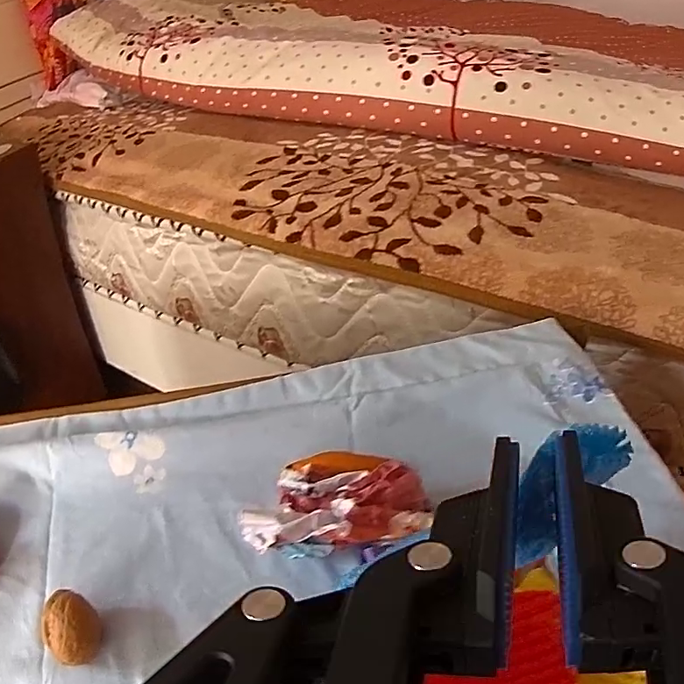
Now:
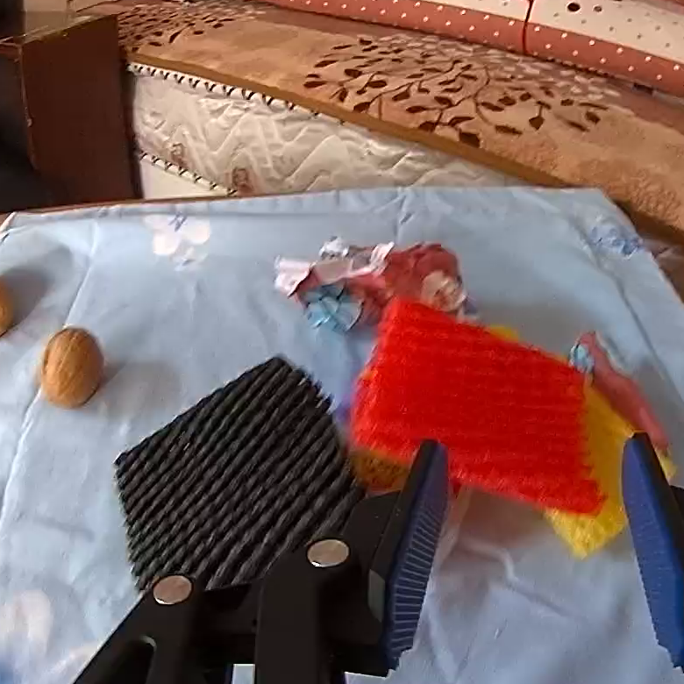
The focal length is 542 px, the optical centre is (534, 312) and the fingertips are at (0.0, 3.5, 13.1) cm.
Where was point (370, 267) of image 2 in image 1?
[335, 525]
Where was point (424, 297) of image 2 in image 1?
[393, 535]
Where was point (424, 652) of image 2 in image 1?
out of view
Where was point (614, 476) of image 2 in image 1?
out of view
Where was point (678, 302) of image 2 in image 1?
[648, 448]
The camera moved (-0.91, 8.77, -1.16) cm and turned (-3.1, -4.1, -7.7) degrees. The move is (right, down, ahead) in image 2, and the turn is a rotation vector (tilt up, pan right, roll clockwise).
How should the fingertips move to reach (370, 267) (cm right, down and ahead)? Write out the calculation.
Same point in image 1: (335, 525)
Lens distortion: too large to triangulate
Estimated depth: about 22.9 cm
Right of the camera: about -7.2 cm
Down from the camera: about -2.0 cm
From the fingertips = (right, down, depth) - fingertips = (-7.2, -2.0, 22.9) - (0.0, 3.5, 13.1) = (-7.2, -5.5, 9.8) cm
Is that point where the fingertips would close? no
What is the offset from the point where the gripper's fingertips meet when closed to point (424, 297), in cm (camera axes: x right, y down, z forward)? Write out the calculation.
Same point in image 1: (393, 535)
Lens distortion: too large to triangulate
Estimated depth: about 24.8 cm
Right of the camera = (x - centre x) * depth / focal length = (424 - 534) * 24.8 / 542 = -5.0 cm
Down from the camera = (y - centre y) * depth / focal length = (297 - 312) * 24.8 / 542 = -0.7 cm
From the fingertips = (right, down, depth) - fingertips = (-5.0, -0.7, 24.8) - (0.0, 3.5, 13.1) = (-5.0, -4.2, 11.7) cm
Is that point where the fingertips would close? no
